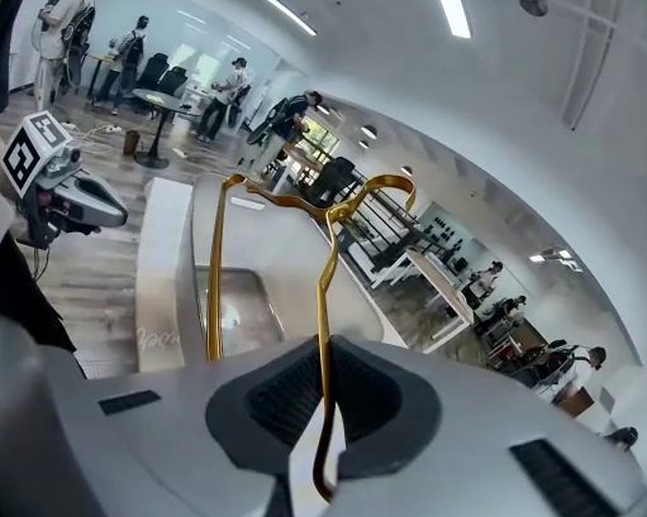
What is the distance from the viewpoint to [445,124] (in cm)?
236.1

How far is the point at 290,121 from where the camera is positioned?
268.6 centimetres

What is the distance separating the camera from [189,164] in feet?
7.660

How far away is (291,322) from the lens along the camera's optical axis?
43.0 centimetres

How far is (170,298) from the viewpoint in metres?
0.353

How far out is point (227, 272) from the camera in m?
0.460

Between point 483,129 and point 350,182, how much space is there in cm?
228.1

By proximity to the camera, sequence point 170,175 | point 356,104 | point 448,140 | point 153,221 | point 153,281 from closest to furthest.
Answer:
point 153,281
point 153,221
point 170,175
point 448,140
point 356,104

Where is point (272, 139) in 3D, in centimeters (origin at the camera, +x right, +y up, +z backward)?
(-88.2, 202.7, -285.9)

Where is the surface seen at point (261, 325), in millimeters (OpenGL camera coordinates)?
(-138, -151, -409)

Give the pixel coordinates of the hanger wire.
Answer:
(323, 315)

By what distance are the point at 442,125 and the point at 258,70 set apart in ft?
16.334

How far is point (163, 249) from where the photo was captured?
0.413 meters

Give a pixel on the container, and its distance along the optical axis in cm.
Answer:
(253, 281), 48.9 cm

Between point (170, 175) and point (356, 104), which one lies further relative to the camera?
point (356, 104)

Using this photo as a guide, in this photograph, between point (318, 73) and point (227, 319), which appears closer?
point (227, 319)

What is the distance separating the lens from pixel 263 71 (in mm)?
3771

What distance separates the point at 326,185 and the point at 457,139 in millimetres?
2235

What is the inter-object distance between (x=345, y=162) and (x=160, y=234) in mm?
2595
